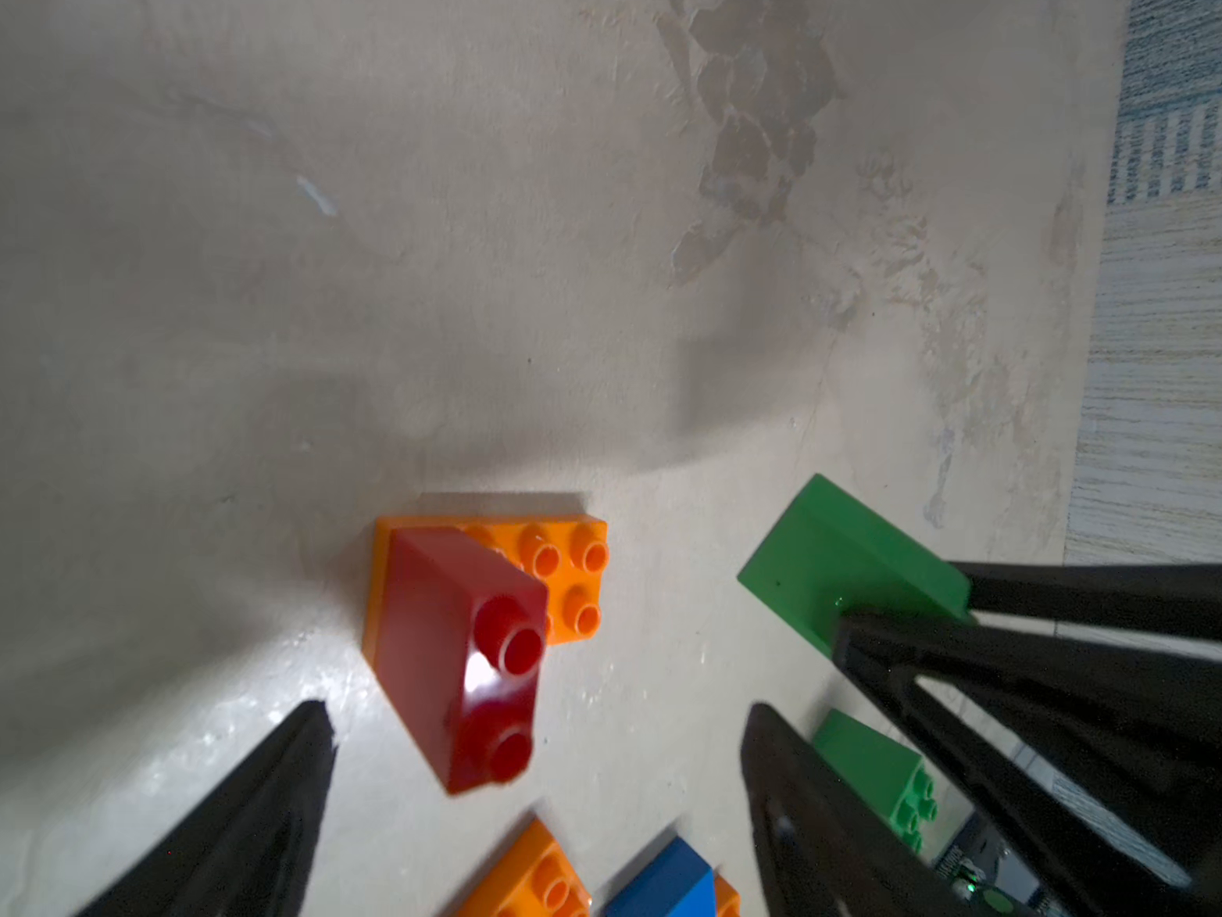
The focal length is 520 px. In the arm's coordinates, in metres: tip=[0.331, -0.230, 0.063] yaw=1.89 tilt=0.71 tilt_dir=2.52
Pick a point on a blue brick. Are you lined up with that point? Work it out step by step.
Blue brick: at (682, 872)
Spot straight below the gripper: (444, 641)
Gap right in the image ~ 0.085 m
Gap up in the image ~ -0.099 m
Image right, in the arm's axes = (cos(yaw), sin(yaw)) = (cos(1.89), sin(1.89)) = (-0.314, 0.949)
Image up, in the arm's axes = (-sin(yaw), cos(yaw)) = (-0.949, -0.314)
Move = gap right * image right + gap up * image up = 0.085 * (-0.314, 0.949) + (-0.099) * (-0.949, -0.314) = (0.067, 0.112) m
New position = tip + move = (0.331, -0.230) + (0.067, 0.112) = (0.398, -0.118) m
Distance to move = sqrt(0.067**2 + 0.112**2) = 0.131 m
Lined up (within 0.02 m)? 0.131 >= 0.02, so no
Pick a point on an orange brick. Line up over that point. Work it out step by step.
Orange brick: at (530, 886)
Spot straight below the gripper: (444, 641)
Gap right in the image ~ 0.021 m
Gap up in the image ~ -0.069 m
Image right, in the arm's axes = (cos(yaw), sin(yaw)) = (cos(1.89), sin(1.89)) = (-0.314, 0.949)
Image up, in the arm's axes = (-sin(yaw), cos(yaw)) = (-0.949, -0.314)
Move = gap right * image right + gap up * image up = 0.021 * (-0.314, 0.949) + (-0.069) * (-0.949, -0.314) = (0.059, 0.042) m
New position = tip + move = (0.331, -0.230) + (0.059, 0.042) = (0.390, -0.188) m
Distance to move = sqrt(0.059**2 + 0.042**2) = 0.072 m
Lined up to begin with (within 0.02 m)? 0.072 >= 0.02, so no
